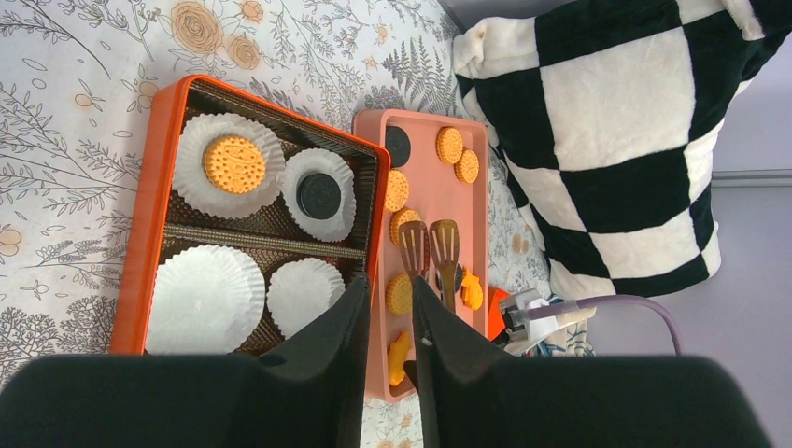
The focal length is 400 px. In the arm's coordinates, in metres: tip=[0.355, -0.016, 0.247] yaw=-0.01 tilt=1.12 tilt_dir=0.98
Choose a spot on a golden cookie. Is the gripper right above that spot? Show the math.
Golden cookie: pixel (234, 167)
Where the gripper would land: (169, 248)
Error right in the picture ≈ 0.047 m
Error up in the picture ≈ 0.064 m
Picture right, in the arm's axes = (cos(yaw), sin(yaw)) = (cos(-0.01), sin(-0.01)) = (1.000, -0.010)
Picture up, in the arm's axes = (-sin(yaw), cos(yaw)) = (0.010, 1.000)
Move = error right × picture right + error up × picture up = 0.047 × (1.000, -0.010) + 0.064 × (0.010, 1.000) = (0.048, 0.064) m
New position = tip + move = (0.355, -0.016) + (0.048, 0.064) = (0.403, 0.048) m
Length of the move = √(0.048² + 0.064²) = 0.080 m
Lined up (within 0.02 m)? 0.080 ≥ 0.02, so no
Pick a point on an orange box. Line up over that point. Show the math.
Orange box: pixel (172, 228)
Where the gripper would land: (169, 248)
Error right in the picture ≈ -0.010 m
Error up in the picture ≈ 0.016 m
Picture right, in the arm's axes = (cos(yaw), sin(yaw)) = (cos(-0.01), sin(-0.01)) = (1.000, -0.010)
Picture up, in the arm's axes = (-sin(yaw), cos(yaw)) = (0.010, 1.000)
Move = error right × picture right + error up × picture up = -0.010 × (1.000, -0.010) + 0.016 × (0.010, 1.000) = (-0.010, 0.016) m
New position = tip + move = (0.355, -0.016) + (-0.010, 0.016) = (0.345, 0.000) m
Length of the move = √((-0.010)² + 0.016²) = 0.019 m
Lined up to begin with (within 0.02 m)? 0.019 < 0.02, so yes
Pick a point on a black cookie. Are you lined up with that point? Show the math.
Black cookie: pixel (318, 190)
Where the gripper would land: (169, 248)
Error right in the picture ≈ 0.132 m
Error up in the picture ≈ 0.050 m
Picture right, in the arm's axes = (cos(yaw), sin(yaw)) = (cos(-0.01), sin(-0.01)) = (1.000, -0.010)
Picture up, in the arm's axes = (-sin(yaw), cos(yaw)) = (0.010, 1.000)
Move = error right × picture right + error up × picture up = 0.132 × (1.000, -0.010) + 0.050 × (0.010, 1.000) = (0.133, 0.049) m
New position = tip + move = (0.355, -0.016) + (0.133, 0.049) = (0.488, 0.033) m
Length of the move = √(0.133² + 0.049²) = 0.142 m
Lined up (within 0.02 m)? 0.142 ≥ 0.02, so no
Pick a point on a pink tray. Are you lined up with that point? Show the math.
Pink tray: pixel (444, 200)
Where the gripper would land: (169, 248)
Error right in the picture ≈ 0.341 m
Error up in the picture ≈ 0.049 m
Picture right, in the arm's axes = (cos(yaw), sin(yaw)) = (cos(-0.01), sin(-0.01)) = (1.000, -0.010)
Picture up, in the arm's axes = (-sin(yaw), cos(yaw)) = (0.010, 1.000)
Move = error right × picture right + error up × picture up = 0.341 × (1.000, -0.010) + 0.049 × (0.010, 1.000) = (0.341, 0.046) m
New position = tip + move = (0.355, -0.016) + (0.341, 0.046) = (0.696, 0.030) m
Length of the move = √(0.341² + 0.046²) = 0.344 m
Lined up (within 0.02 m)? 0.344 ≥ 0.02, so no
